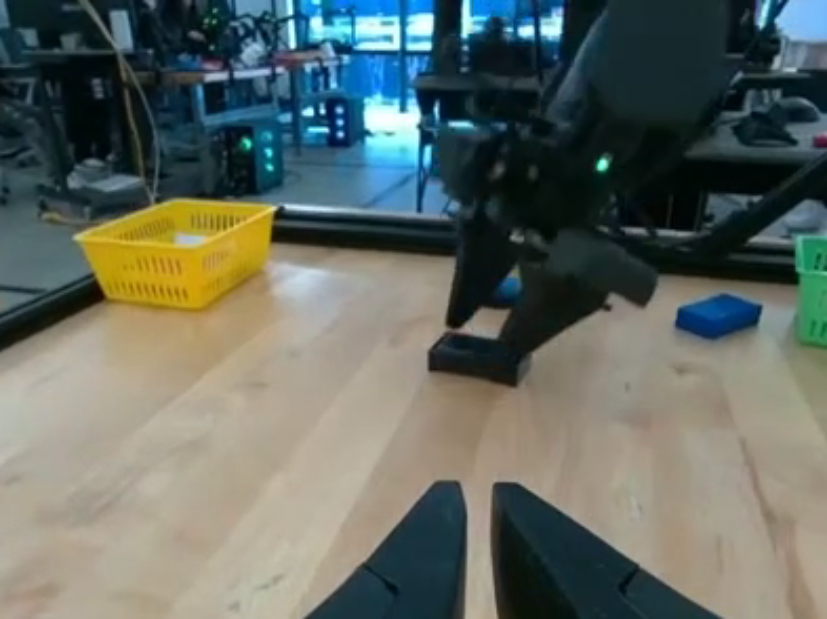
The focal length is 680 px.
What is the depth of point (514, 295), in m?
0.553
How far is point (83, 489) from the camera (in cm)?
33.1
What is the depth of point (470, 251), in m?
0.455
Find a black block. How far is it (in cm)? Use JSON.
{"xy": [470, 356], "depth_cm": 43.9}
